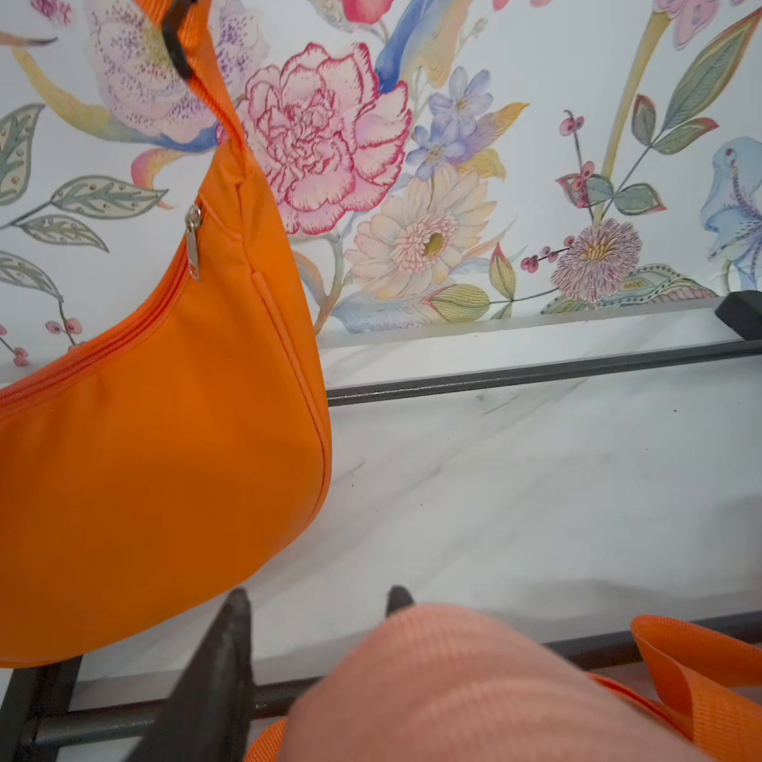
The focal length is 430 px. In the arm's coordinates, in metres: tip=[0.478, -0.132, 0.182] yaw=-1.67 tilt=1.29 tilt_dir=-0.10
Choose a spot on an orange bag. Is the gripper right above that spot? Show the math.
Orange bag: at (46, 496)
Going straight down, the gripper lands at: (328, 747)
Error right in the image ≈ -0.128 m
Error up in the image ≈ 0.073 m
Image right, in the arm's axes = (cos(yaw), sin(yaw)) = (cos(-1.67), sin(-1.67)) = (-0.099, -0.995)
Image up, in the arm's axes = (-sin(yaw), cos(yaw)) = (0.995, -0.099)
Move = error right * image right + error up * image up = -0.128 * (-0.099, -0.995) + 0.073 * (0.995, -0.099) = (0.085, 0.120) m
Goal = tip + move = (0.478, -0.132) + (0.085, 0.120) = (0.563, -0.012) m
Length of the move = sqrt(0.085^2 + 0.120^2) = 0.147 m
Lined up (within 0.02 m)? 0.147 >= 0.02, so no
